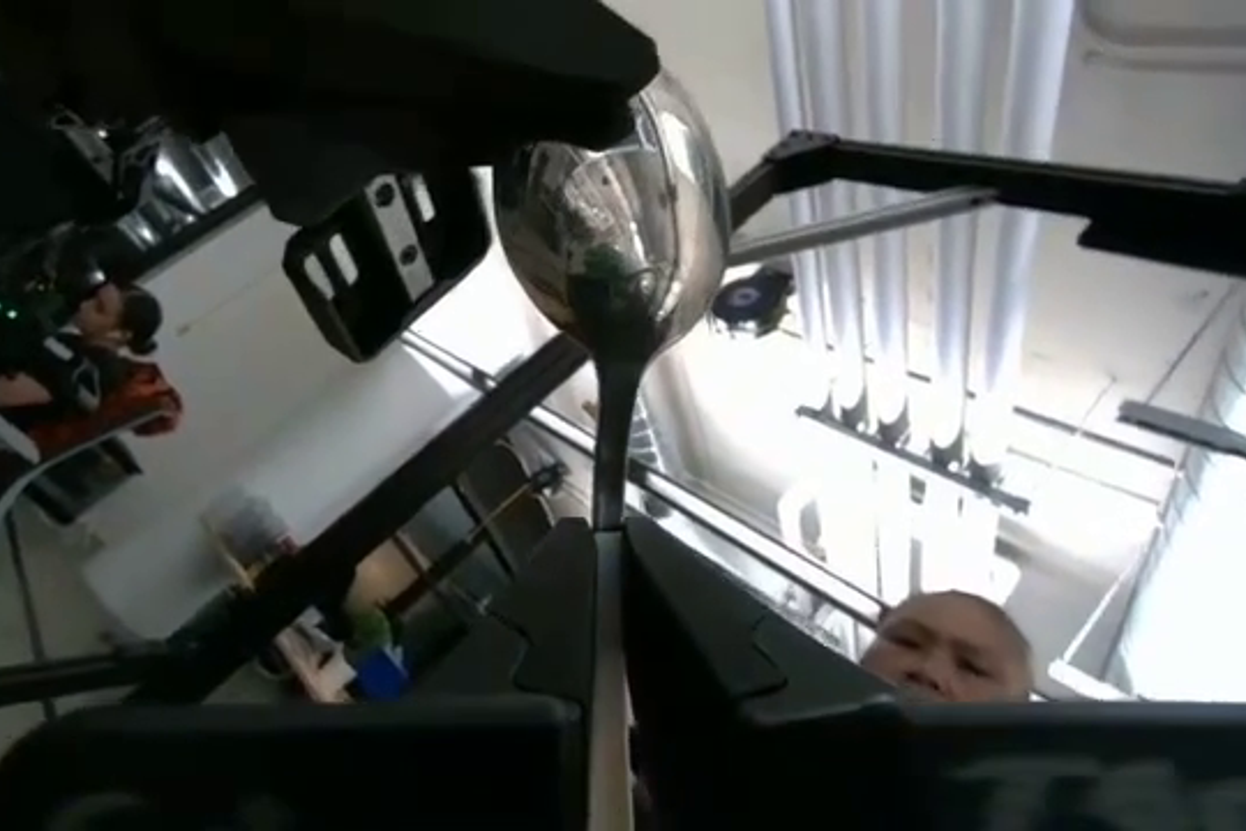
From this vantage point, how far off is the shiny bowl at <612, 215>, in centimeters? Estimated at 10.6 cm.
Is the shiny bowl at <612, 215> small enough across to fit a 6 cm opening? Yes
